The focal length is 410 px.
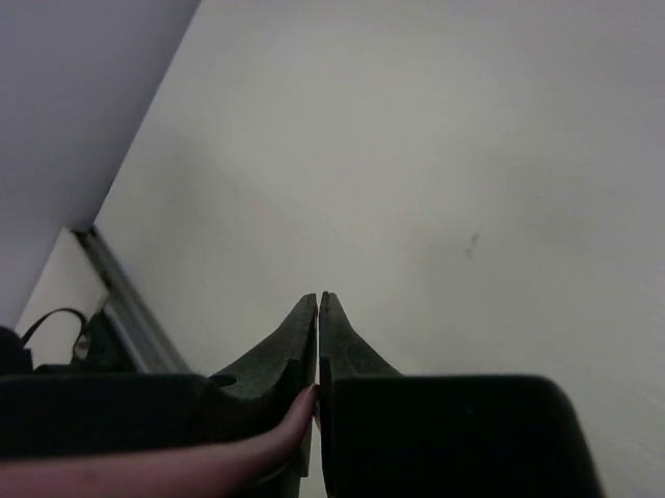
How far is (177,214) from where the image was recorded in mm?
387

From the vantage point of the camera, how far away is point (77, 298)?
468 millimetres

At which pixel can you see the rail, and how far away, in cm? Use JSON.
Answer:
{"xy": [120, 296], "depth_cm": 41.6}

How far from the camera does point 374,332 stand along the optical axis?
0.228 m

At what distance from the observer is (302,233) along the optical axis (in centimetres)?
28.0

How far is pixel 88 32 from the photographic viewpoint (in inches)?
18.43

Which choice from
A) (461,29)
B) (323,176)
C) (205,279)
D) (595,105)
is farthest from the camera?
(205,279)

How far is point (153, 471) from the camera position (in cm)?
2.9

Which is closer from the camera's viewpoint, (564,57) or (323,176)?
(564,57)

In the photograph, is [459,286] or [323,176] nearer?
[459,286]

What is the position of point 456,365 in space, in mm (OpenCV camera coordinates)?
(59, 55, 197)

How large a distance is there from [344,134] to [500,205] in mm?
121

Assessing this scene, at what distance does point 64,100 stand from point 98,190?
11.5 centimetres

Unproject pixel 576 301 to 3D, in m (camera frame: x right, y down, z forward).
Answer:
(0.102, 0.021, 0.172)

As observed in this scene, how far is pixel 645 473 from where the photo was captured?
146 millimetres

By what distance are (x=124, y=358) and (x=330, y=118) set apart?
282 millimetres

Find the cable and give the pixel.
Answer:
(209, 457)

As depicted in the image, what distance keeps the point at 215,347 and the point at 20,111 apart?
387mm

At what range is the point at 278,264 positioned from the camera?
287mm
